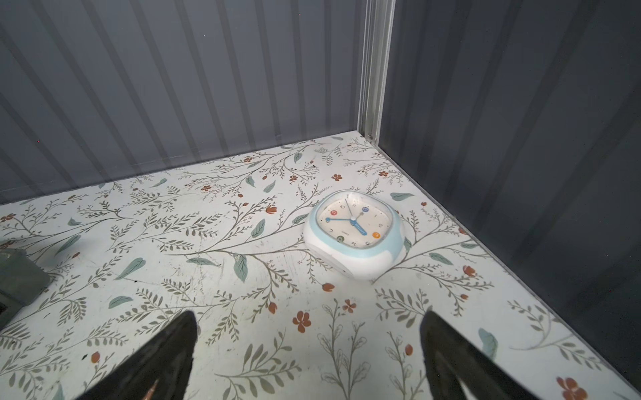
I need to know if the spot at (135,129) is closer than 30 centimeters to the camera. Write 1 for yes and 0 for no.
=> 0
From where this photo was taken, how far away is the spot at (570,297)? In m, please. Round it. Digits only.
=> 0.21
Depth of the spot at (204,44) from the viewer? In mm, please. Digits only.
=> 359
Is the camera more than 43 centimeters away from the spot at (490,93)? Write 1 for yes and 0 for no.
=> 0
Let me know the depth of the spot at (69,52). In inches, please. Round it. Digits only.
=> 13
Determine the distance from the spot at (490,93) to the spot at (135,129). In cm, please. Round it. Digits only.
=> 53
